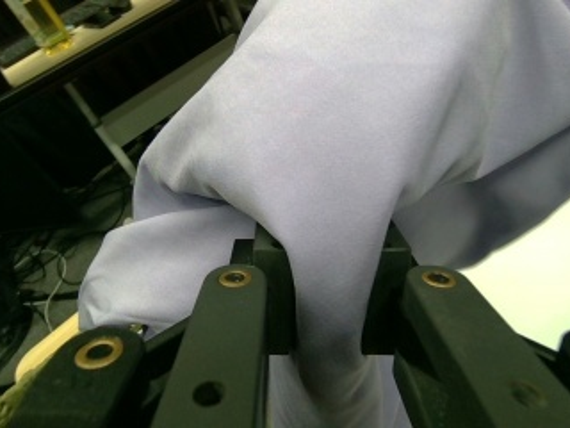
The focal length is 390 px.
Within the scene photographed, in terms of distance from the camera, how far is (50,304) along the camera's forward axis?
1.469 m

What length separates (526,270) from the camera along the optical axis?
33.0 centimetres

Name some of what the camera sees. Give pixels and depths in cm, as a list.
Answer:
- cloth [373, 152]: 7.9 cm

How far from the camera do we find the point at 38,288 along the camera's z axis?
1.552m

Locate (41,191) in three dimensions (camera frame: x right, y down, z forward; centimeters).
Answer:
(-91.2, -8.4, 144.6)

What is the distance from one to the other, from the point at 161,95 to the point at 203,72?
0.217 meters

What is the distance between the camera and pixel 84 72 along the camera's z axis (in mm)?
1057

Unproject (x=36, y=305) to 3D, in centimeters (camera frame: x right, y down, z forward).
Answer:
(-96.0, 35.5, 148.7)

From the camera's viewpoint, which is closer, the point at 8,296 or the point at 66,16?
the point at 66,16

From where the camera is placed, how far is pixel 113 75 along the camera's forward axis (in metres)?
1.825

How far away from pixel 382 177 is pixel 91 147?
2097mm

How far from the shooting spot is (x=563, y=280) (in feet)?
1.032

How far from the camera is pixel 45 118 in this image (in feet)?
5.623

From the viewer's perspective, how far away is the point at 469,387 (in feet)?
0.164

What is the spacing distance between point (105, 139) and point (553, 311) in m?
1.602

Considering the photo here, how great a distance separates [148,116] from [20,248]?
87.0 centimetres

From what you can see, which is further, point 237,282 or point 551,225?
point 551,225

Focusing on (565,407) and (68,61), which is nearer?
(565,407)
